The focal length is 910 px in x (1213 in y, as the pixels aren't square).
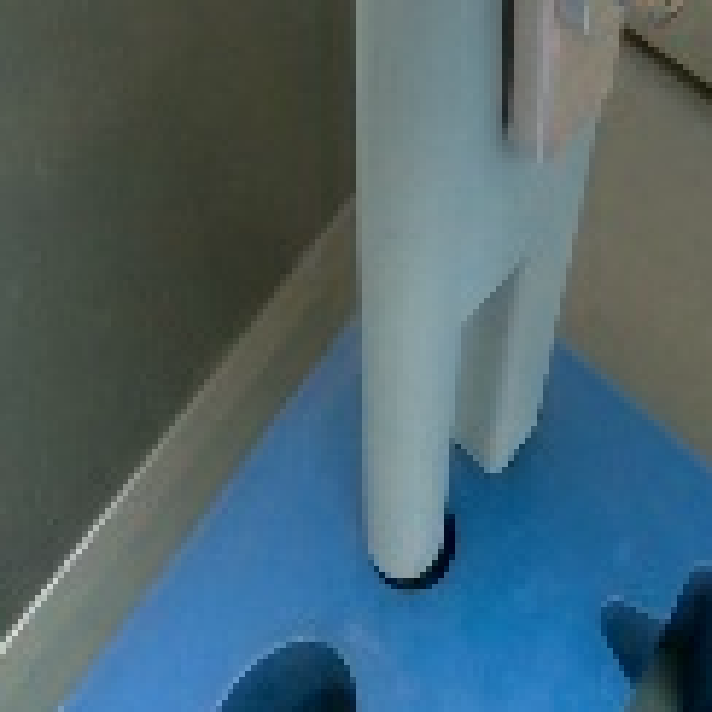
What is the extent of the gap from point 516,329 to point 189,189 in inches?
5.10

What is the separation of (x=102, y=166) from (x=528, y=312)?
13.1 centimetres

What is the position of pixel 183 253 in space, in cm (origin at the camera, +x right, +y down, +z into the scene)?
(-5.3, -2.4, 28.8)

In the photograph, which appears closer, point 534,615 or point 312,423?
point 534,615

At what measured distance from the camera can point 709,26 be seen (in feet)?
1.093

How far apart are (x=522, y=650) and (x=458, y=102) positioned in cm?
12.5

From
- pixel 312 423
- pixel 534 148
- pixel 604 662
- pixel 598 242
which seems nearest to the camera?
pixel 534 148

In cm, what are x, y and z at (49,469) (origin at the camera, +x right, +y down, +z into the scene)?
(-8.8, 2.4, 27.6)

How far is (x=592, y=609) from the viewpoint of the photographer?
0.222 meters

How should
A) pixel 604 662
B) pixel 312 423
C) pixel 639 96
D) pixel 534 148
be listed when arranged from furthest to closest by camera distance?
pixel 639 96 > pixel 312 423 > pixel 604 662 > pixel 534 148

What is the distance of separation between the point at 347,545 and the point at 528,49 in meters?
0.132

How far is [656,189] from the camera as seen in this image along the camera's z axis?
0.328m

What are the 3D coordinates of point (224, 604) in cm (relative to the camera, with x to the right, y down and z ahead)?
(-3.1, 4.4, 23.0)

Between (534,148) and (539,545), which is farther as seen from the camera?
(539,545)

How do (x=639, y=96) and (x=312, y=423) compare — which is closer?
(x=312, y=423)

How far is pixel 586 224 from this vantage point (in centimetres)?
32.5

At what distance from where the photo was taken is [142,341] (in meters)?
0.287

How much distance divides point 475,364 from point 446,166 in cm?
7.7

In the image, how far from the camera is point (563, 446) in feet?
0.783

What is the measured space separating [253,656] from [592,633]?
0.265 ft

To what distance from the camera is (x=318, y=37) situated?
11.80 inches

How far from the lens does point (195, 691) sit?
22.2 cm

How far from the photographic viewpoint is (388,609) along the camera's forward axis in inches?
8.90
